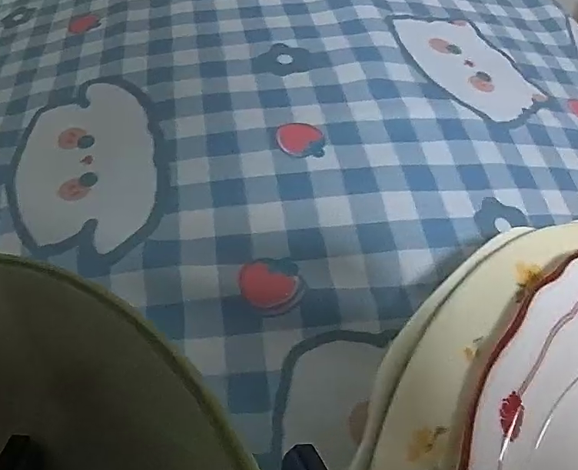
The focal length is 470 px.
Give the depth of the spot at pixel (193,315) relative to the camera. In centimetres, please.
17.1 centimetres
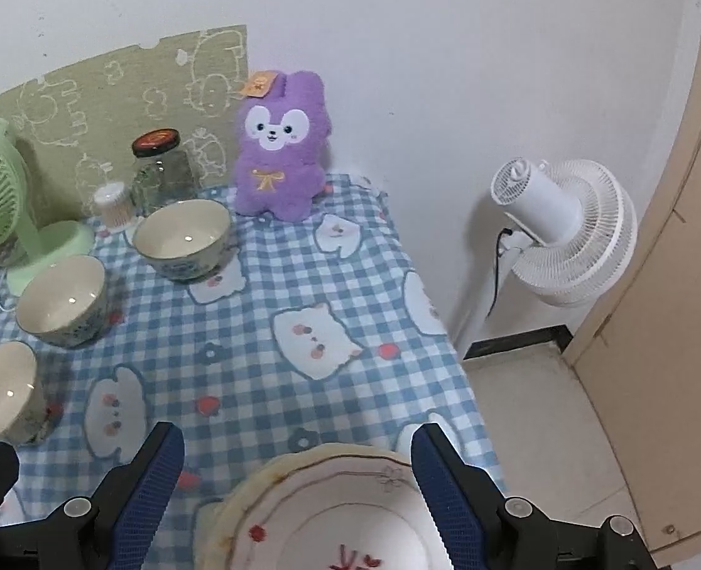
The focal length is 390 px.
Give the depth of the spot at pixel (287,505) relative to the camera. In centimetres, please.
24.4 centimetres
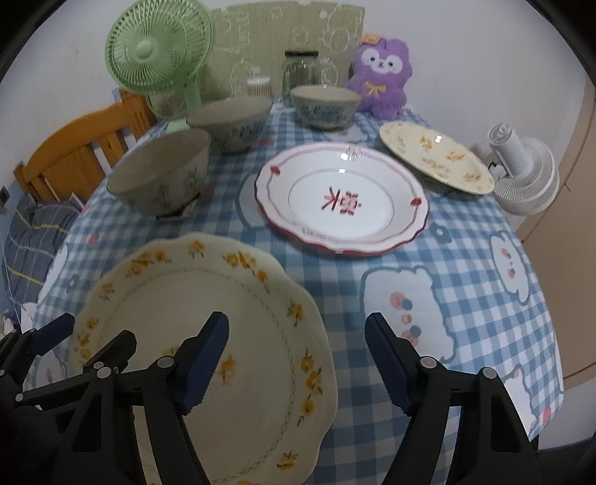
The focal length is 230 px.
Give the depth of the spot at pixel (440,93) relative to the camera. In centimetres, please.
42.4 centimetres
